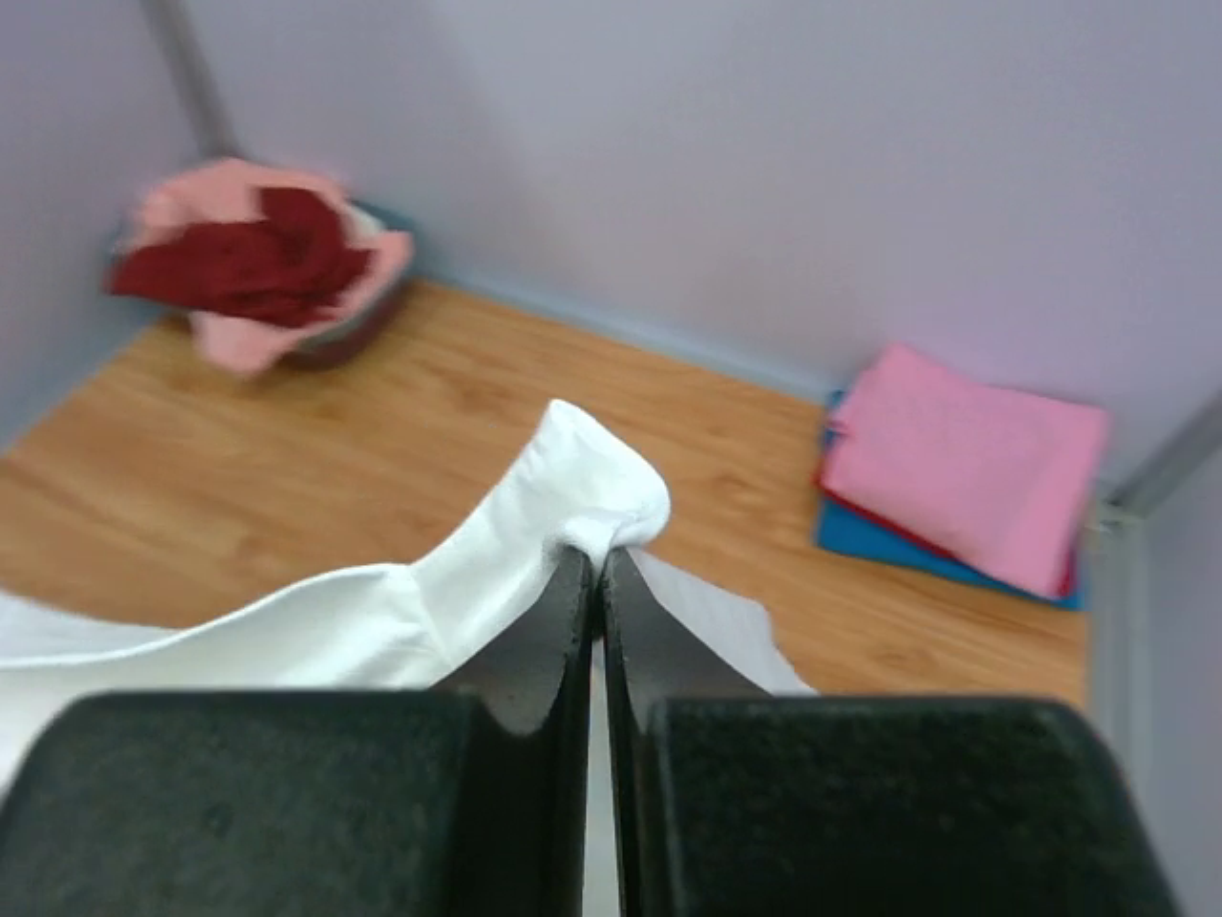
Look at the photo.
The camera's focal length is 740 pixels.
Tip to tip, the cloth at pixel x=982, y=469 measures about 0.26m.
The cloth at pixel x=982, y=469 is at a depth of 0.69m.
